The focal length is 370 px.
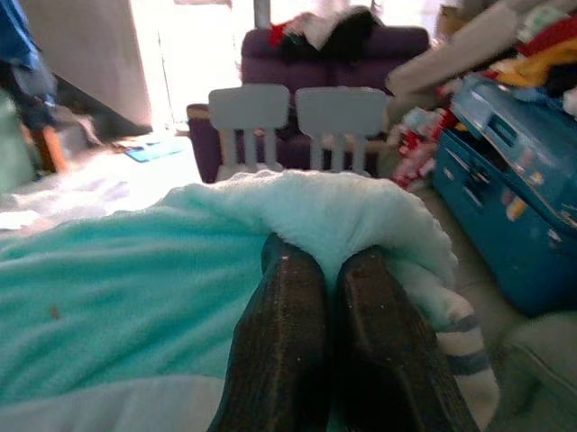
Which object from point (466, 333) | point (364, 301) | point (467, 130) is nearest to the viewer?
point (364, 301)

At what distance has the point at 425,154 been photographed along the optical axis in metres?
1.184

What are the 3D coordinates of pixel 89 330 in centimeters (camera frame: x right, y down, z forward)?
(-5.7, 3.3, 10.6)

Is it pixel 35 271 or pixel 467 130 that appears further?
pixel 467 130

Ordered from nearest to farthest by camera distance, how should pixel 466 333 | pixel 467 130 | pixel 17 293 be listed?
pixel 466 333, pixel 17 293, pixel 467 130

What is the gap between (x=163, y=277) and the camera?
11.2 centimetres

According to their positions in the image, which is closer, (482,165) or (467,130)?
(482,165)

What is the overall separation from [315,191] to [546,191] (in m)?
0.651

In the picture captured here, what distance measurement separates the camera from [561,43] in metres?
0.781

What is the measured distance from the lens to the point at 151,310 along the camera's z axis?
0.351 ft

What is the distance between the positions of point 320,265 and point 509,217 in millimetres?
730

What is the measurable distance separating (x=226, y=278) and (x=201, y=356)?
0.023 m

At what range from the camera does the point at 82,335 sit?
0.106m

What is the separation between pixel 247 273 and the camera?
10.9 cm

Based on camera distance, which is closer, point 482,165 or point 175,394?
point 175,394

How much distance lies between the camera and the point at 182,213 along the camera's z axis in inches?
4.64

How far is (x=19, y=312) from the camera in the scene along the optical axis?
0.364ft

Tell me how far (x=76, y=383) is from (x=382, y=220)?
0.304ft

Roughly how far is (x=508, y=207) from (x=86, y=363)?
0.757 meters

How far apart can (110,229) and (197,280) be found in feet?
0.127

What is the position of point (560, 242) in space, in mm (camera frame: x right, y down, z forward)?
(418, 41, 556)

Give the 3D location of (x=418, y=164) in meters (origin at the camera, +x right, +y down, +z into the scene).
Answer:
(0.429, -0.167, 1.187)

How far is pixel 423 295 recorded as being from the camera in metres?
0.094
